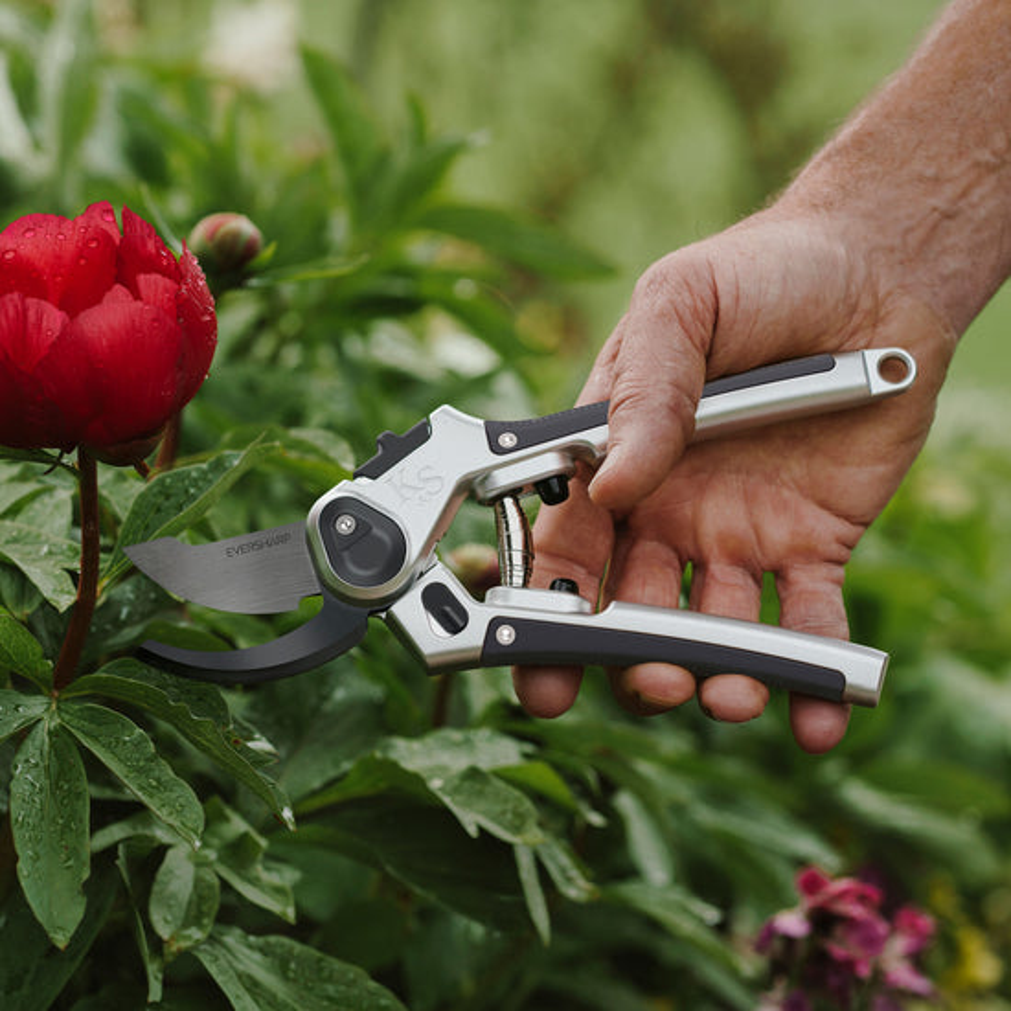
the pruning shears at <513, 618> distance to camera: 17.8 inches
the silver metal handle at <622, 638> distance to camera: 17.9 inches
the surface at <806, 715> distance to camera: 18.6 inches
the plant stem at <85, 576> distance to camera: 15.8 inches
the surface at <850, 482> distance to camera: 21.2 inches
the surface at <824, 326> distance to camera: 21.1 inches
